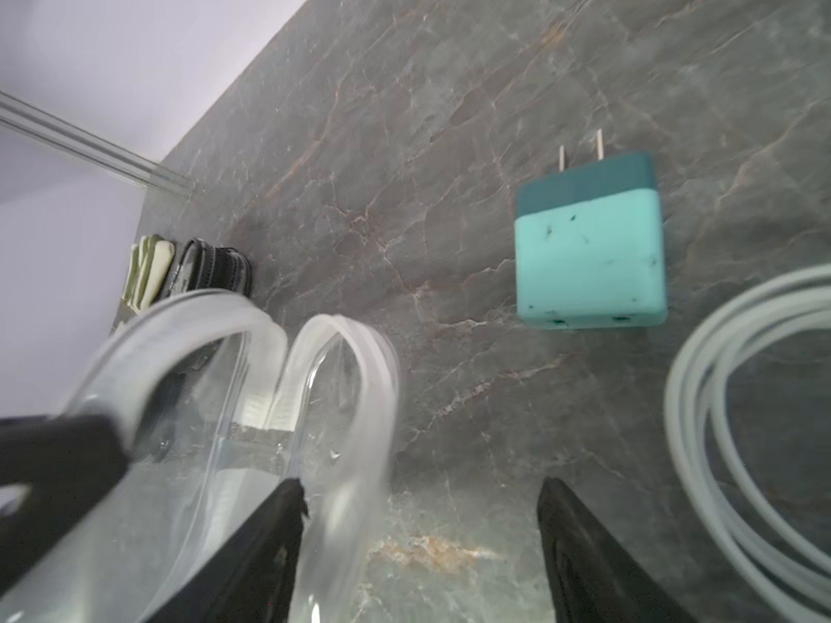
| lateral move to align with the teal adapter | 4.9 centimeters right |
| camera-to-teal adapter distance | 10.2 centimeters |
